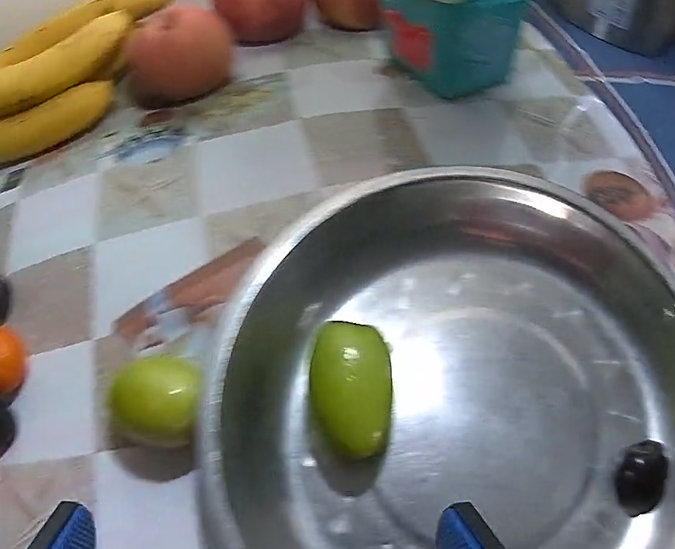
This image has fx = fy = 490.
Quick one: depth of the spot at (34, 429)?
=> 206 millimetres.
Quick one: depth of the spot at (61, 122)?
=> 299 millimetres.
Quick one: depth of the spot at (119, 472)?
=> 194 millimetres.
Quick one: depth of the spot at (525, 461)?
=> 190 millimetres.
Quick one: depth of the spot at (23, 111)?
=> 298 millimetres.
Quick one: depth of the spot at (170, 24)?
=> 285 millimetres.
